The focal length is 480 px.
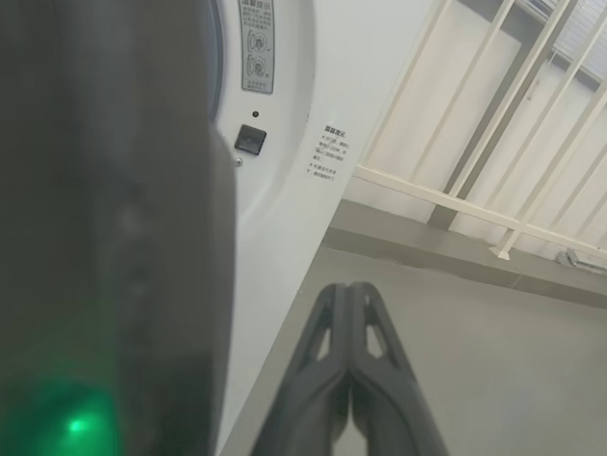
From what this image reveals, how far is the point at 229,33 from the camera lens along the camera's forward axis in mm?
340

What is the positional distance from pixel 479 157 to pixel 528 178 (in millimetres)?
200

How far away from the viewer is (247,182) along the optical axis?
40.7cm

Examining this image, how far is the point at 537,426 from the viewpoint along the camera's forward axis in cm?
96.1

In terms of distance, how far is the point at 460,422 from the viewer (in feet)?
2.90

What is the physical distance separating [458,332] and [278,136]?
3.092ft

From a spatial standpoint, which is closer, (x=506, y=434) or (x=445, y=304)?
(x=506, y=434)

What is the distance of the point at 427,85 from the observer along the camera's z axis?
4.230ft

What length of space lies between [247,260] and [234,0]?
0.21 meters

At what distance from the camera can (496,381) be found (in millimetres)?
1051

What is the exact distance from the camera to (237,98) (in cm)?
36.6

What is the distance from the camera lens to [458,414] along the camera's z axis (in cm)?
90.2

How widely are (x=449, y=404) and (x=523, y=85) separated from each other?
89.1 centimetres

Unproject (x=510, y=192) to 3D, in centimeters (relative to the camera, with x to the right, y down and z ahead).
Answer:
(65.9, -11.1, 146.4)

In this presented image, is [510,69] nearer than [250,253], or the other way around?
[250,253]

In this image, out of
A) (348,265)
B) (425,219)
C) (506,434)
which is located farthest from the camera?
(425,219)

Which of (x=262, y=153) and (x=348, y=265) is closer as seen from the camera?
(x=262, y=153)

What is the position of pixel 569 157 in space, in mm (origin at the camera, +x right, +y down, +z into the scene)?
(847, -222, 1431)

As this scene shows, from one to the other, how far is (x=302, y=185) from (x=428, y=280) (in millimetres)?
1035

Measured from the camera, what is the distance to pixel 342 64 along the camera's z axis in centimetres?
36.3

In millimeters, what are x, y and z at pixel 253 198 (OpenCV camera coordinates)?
(-41, -25, 415)

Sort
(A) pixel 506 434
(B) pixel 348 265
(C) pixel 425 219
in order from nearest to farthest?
(A) pixel 506 434 < (B) pixel 348 265 < (C) pixel 425 219

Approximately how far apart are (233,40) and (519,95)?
118.5 cm
